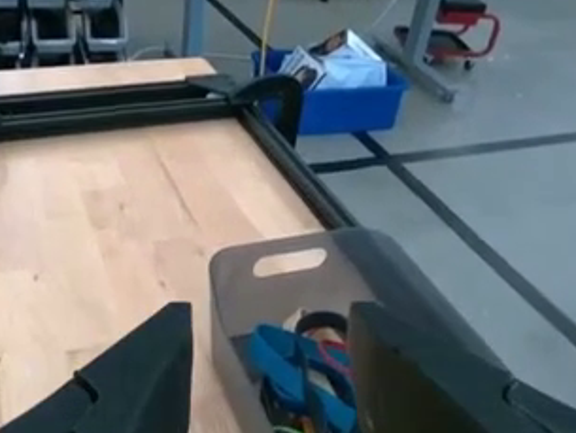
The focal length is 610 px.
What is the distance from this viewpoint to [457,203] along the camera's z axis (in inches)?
88.67

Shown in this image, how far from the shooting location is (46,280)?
46.7cm

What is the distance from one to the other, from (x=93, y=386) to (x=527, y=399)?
50mm

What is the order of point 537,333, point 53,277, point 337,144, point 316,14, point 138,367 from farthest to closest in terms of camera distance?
point 316,14
point 337,144
point 537,333
point 53,277
point 138,367

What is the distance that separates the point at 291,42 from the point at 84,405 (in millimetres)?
3300

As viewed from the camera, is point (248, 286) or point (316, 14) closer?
point (248, 286)

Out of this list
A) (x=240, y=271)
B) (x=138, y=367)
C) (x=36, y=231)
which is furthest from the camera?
(x=36, y=231)

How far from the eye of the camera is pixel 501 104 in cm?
300.2

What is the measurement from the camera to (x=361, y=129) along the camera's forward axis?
2.596 meters

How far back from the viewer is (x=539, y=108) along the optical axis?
3.011 meters

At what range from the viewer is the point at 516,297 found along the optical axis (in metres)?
1.882

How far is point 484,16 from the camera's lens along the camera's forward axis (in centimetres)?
321.9

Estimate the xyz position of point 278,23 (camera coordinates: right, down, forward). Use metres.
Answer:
(-0.065, -1.077, 3.456)

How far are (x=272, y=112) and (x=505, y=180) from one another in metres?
1.873

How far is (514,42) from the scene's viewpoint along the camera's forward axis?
3743 millimetres

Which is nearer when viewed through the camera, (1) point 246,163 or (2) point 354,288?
(2) point 354,288

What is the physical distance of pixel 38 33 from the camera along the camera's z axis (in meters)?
2.230

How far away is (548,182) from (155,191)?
217.7 cm

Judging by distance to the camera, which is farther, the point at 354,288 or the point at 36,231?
the point at 36,231

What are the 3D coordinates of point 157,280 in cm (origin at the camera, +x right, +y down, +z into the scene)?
(-10.7, 5.2, 48.8)

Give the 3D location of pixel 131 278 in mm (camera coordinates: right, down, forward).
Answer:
(-128, 51, 485)

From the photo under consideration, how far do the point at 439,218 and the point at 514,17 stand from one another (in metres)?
2.510

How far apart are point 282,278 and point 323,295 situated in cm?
4.3
